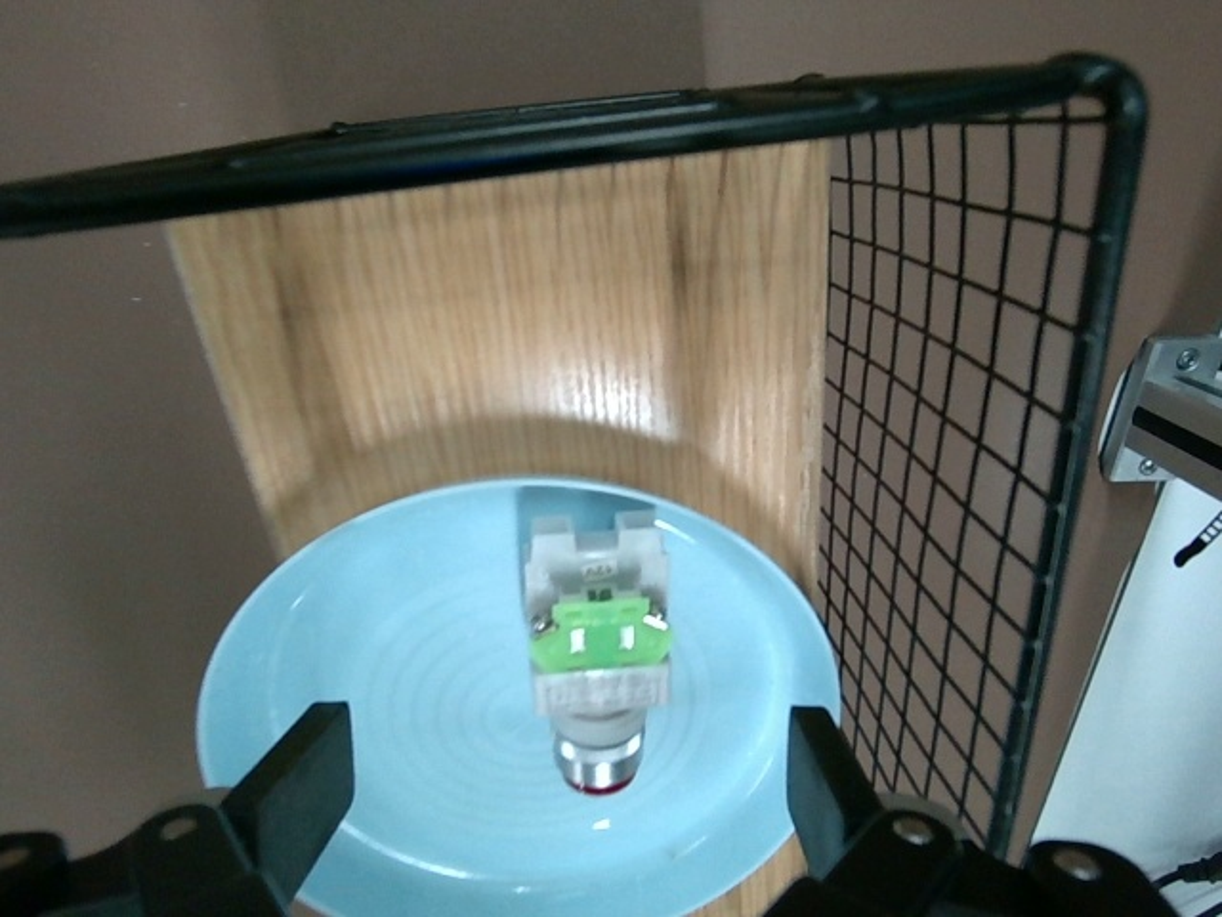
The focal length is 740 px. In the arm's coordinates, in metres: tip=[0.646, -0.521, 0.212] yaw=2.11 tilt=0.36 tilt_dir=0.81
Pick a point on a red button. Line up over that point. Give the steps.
Red button: at (596, 661)
Where the gripper would land: (565, 663)
Offset right in the picture ~ 0.008 m
Offset up in the picture ~ 0.000 m
Picture right, in the arm's axes = (cos(yaw), sin(yaw)) = (cos(2.11), sin(2.11)) = (-0.513, 0.858)
Picture up, in the arm's axes = (-sin(yaw), cos(yaw)) = (-0.858, -0.513)
Move = offset right * picture right + offset up * picture up = 0.008 * (-0.513, 0.858) + 0.000 * (-0.858, -0.513) = (-0.004, 0.007) m
New position = tip + move = (0.646, -0.521) + (-0.004, 0.007) = (0.642, -0.514) m
Length of the move = sqrt((-0.004)**2 + 0.007**2) = 0.008 m
Lined up before moving (within 0.02 m)? 0.008 < 0.02, so yes
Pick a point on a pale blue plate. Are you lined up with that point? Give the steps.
Pale blue plate: at (363, 669)
Where the gripper would land: (565, 663)
Offset right in the picture ~ -0.060 m
Offset up in the picture ~ -0.022 m
Picture right, in the arm's axes = (cos(yaw), sin(yaw)) = (cos(2.11), sin(2.11)) = (-0.513, 0.858)
Picture up, in the arm's axes = (-sin(yaw), cos(yaw)) = (-0.858, -0.513)
Move = offset right * picture right + offset up * picture up = -0.060 * (-0.513, 0.858) + (-0.022) * (-0.858, -0.513) = (0.050, -0.040) m
New position = tip + move = (0.646, -0.521) + (0.050, -0.040) = (0.696, -0.561) m
Length of the move = sqrt(0.050**2 + (-0.040)**2) = 0.064 m
Lined up (within 0.02 m)? 0.064 >= 0.02, so no
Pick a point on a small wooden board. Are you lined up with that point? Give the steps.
Small wooden board: at (476, 306)
Where the gripper would land: (565, 663)
Offset right in the picture ~ -0.017 m
Offset up in the picture ~ 0.085 m
Picture right, in the arm's axes = (cos(yaw), sin(yaw)) = (cos(2.11), sin(2.11)) = (-0.513, 0.858)
Picture up, in the arm's axes = (-sin(yaw), cos(yaw)) = (-0.858, -0.513)
Move = offset right * picture right + offset up * picture up = -0.017 * (-0.513, 0.858) + 0.085 * (-0.858, -0.513) = (-0.064, -0.058) m
New position = tip + move = (0.646, -0.521) + (-0.064, -0.058) = (0.582, -0.579) m
Length of the move = sqrt((-0.064)**2 + (-0.058)**2) = 0.086 m
Lined up (within 0.02 m)? 0.086 >= 0.02, so no
